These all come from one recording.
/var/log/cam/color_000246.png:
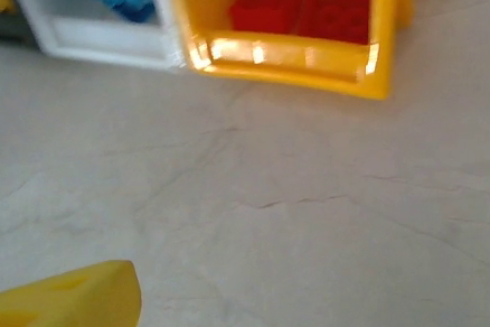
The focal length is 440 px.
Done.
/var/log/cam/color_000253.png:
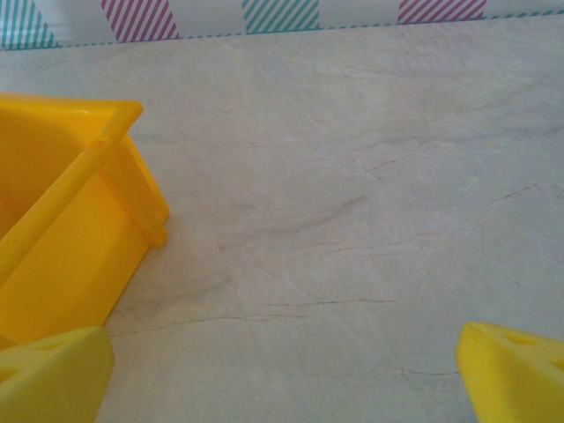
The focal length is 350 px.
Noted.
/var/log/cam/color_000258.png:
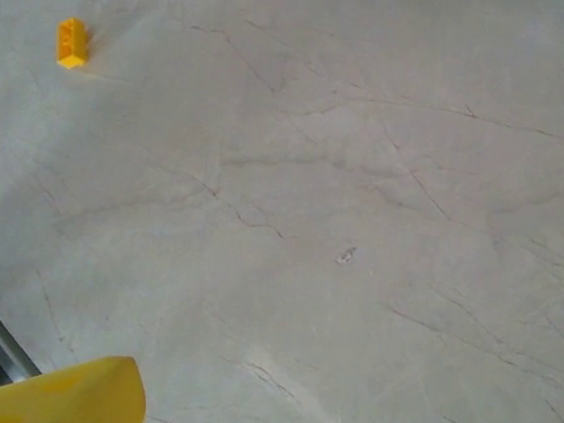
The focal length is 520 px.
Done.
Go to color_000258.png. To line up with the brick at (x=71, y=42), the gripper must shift left.
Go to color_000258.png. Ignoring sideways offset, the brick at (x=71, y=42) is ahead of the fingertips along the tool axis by 11.4 inches.
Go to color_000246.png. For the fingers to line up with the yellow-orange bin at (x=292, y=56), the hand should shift 0.4 inches left.
